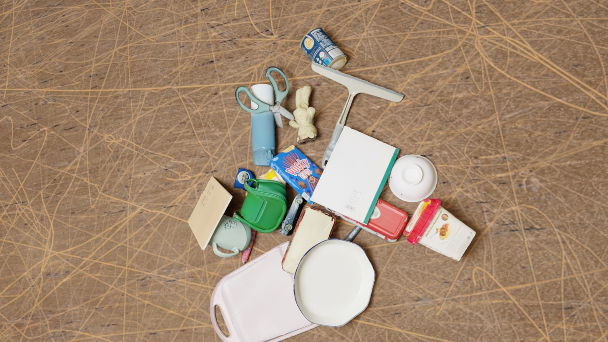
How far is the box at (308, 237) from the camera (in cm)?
106.5
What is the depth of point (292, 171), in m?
1.10
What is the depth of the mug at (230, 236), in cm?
111.0
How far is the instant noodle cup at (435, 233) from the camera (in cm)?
99.1
